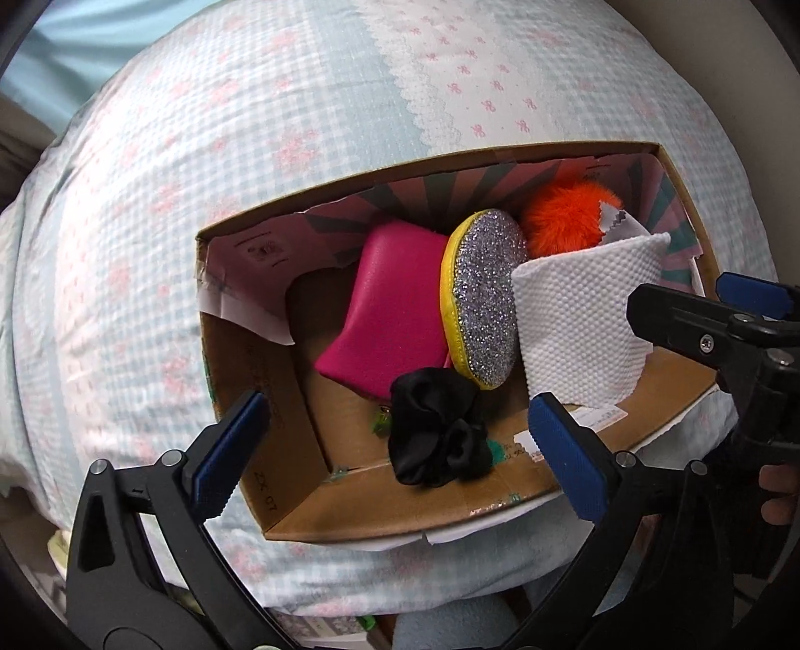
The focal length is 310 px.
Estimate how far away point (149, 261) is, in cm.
24.1
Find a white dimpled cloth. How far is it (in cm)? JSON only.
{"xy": [581, 353], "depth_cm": 14.9}
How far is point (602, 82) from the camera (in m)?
0.250
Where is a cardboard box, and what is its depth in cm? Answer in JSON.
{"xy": [318, 479], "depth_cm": 17.8}
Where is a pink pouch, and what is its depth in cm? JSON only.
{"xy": [393, 332], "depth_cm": 14.3}
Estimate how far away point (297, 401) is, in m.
0.196
